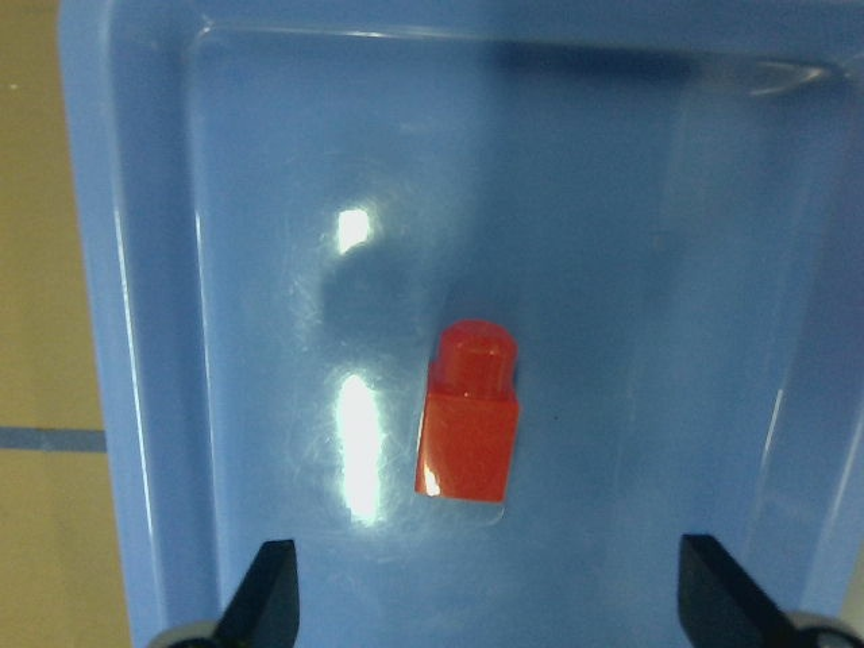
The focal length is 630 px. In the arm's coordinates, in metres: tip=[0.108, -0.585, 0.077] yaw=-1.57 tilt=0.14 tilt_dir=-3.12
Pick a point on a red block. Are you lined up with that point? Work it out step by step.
Red block: at (467, 425)
Where the gripper would land: (473, 461)
Error right in the picture ≈ -0.002 m
Error up in the picture ≈ 0.013 m
Picture right, in the arm's axes = (cos(yaw), sin(yaw)) = (cos(-1.57), sin(-1.57)) = (0.001, -1.000)
Picture up, in the arm's axes = (-sin(yaw), cos(yaw)) = (1.000, 0.001)
Move = error right × picture right + error up × picture up = -0.002 × (0.001, -1.000) + 0.013 × (1.000, 0.001) = (0.013, 0.002) m
Goal = tip + move = (0.108, -0.585) + (0.013, 0.002) = (0.121, -0.583) m
Distance to move = √(0.013² + 0.002²) = 0.013 m
Lined up (within 0.02 m)? 0.013 < 0.02, so yes
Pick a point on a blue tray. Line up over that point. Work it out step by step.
Blue tray: at (123, 336)
Where the gripper would land: (473, 461)
Error right in the picture ≈ -0.112 m
Error up in the picture ≈ 0.045 m
Picture right, in the arm's axes = (cos(yaw), sin(yaw)) = (cos(-1.57), sin(-1.57)) = (0.001, -1.000)
Picture up, in the arm's axes = (-sin(yaw), cos(yaw)) = (1.000, 0.001)
Move = error right × picture right + error up × picture up = -0.112 × (0.001, -1.000) + 0.045 × (1.000, 0.001) = (0.045, 0.112) m
Goal = tip + move = (0.108, -0.585) + (0.045, 0.112) = (0.153, -0.473) m
Distance to move = √(0.045² + 0.112²) = 0.121 m
Already lined up (within 0.02 m)? 0.121 ≥ 0.02, so no
